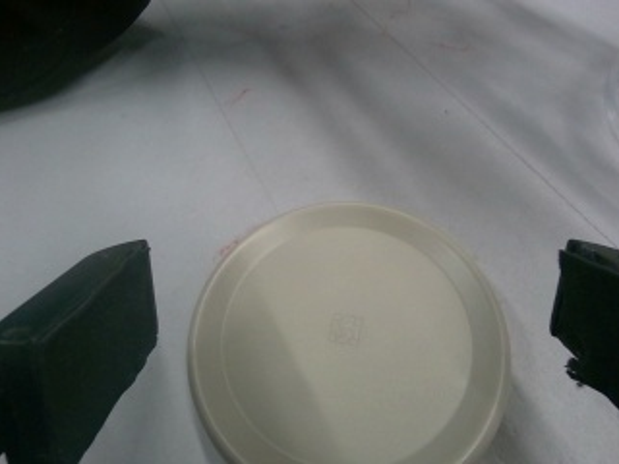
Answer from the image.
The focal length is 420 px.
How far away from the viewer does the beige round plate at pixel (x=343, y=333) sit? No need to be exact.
Roughly 0.11 metres
